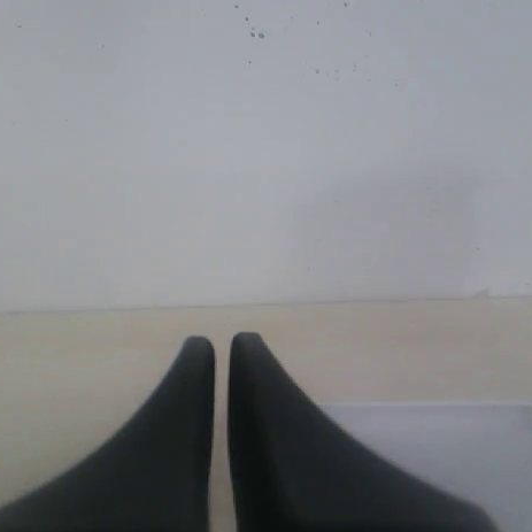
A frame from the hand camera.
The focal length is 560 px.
### Estimate depth: the tray located at (483, 461).
43.6 centimetres.

### Does the tray located at (483, 461) appear on the right-hand side relative to the gripper?
Yes.

### In the picture from the camera on the wrist, what's the up/down difference between the tray located at (483, 461) and the gripper's direction line?
Down by 23.2 centimetres.

